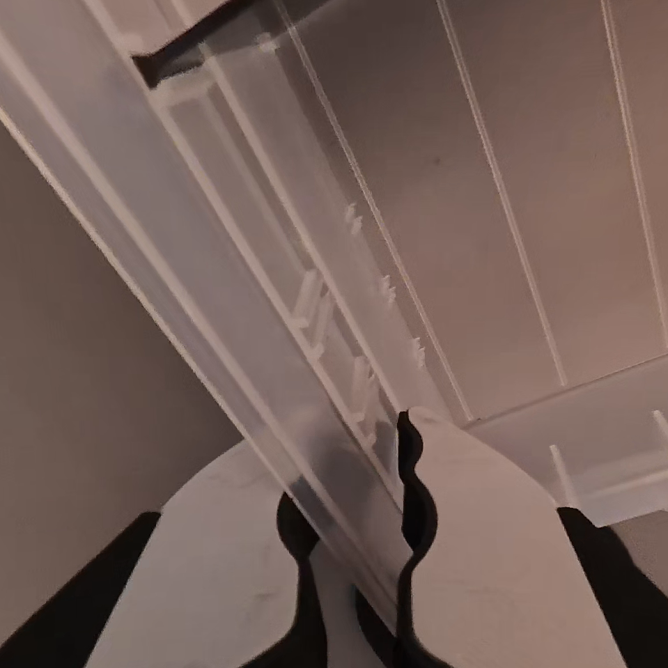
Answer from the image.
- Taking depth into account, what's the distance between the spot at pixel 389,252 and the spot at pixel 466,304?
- ~30mm
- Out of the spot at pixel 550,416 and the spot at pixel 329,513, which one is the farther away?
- the spot at pixel 550,416
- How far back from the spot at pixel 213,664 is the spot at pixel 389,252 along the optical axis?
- ~116mm
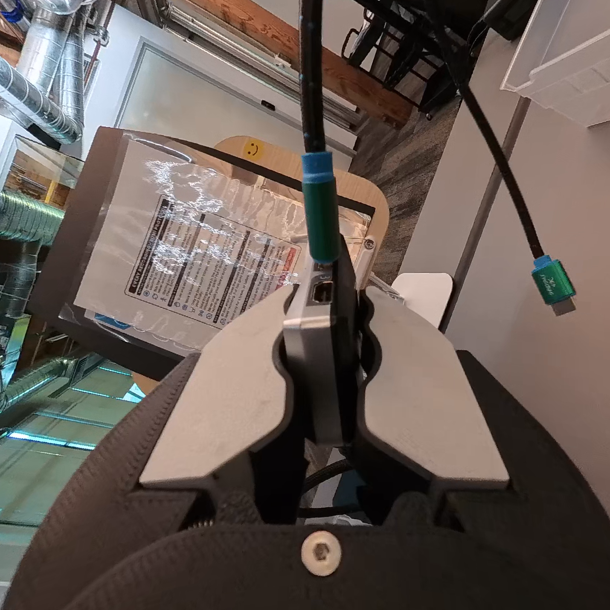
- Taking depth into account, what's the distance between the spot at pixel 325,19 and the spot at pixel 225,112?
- ~1864mm
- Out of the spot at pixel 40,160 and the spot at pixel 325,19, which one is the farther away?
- the spot at pixel 325,19
